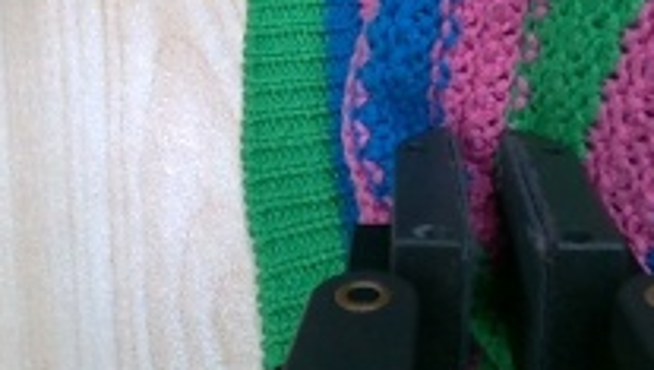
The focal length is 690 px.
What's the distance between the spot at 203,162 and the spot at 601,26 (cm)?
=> 8.2 cm.
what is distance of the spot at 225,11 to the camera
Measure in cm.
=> 14.5 cm.
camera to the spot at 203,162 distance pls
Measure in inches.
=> 5.4 in.
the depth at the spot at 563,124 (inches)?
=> 3.4 in.
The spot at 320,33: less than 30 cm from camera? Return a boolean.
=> True
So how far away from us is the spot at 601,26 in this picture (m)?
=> 0.081 m.
